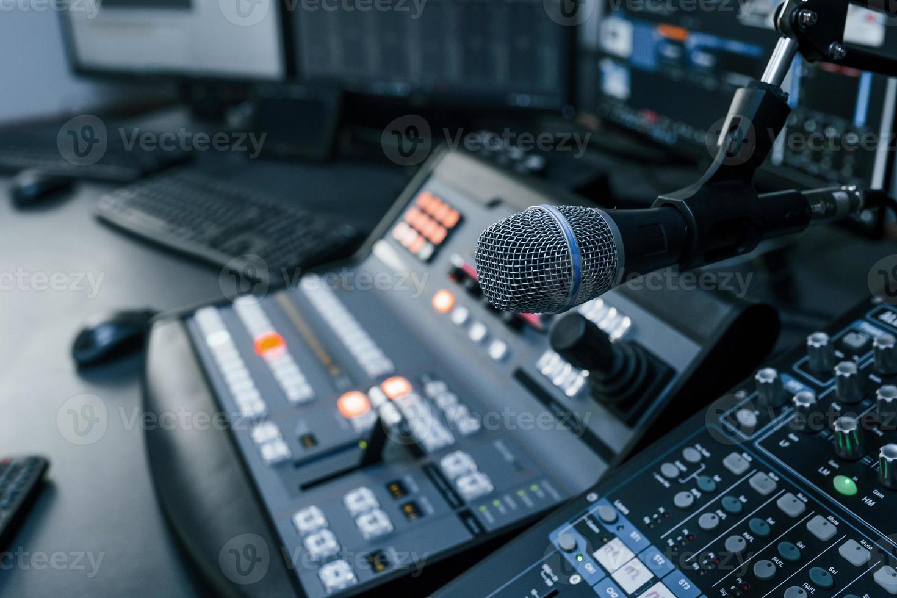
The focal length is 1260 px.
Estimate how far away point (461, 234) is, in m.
1.044
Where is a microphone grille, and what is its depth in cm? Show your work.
Pixel: (545, 259)
Endpoints: (476, 270), (616, 248)
Size in pixels = sqrt((616 - 476)^2 + (270 - 248)^2) = 142 px
Actual size: about 7.5 cm
Distance = focal length * actual size / size in pixels = 1260 * 7.5 / 142 = 66.5 cm
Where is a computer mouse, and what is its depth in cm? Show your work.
Pixel: (111, 336)
Endpoints: (72, 355), (156, 313)
Size in pixels = sqrt((156 - 72)^2 + (355 - 313)^2) = 94 px
Actual size: about 8.1 cm
Distance = focal length * actual size / size in pixels = 1260 * 8.1 / 94 = 108.6 cm
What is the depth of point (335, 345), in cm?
101.1
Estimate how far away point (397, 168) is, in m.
1.530
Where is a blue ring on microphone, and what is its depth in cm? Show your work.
Pixel: (572, 253)
Endpoints: (553, 205), (575, 304)
Size in pixels = sqrt((575 - 553)^2 + (304 - 205)^2) = 101 px
Actual size: about 5.2 cm
Distance = focal length * actual size / size in pixels = 1260 * 5.2 / 101 = 64.9 cm
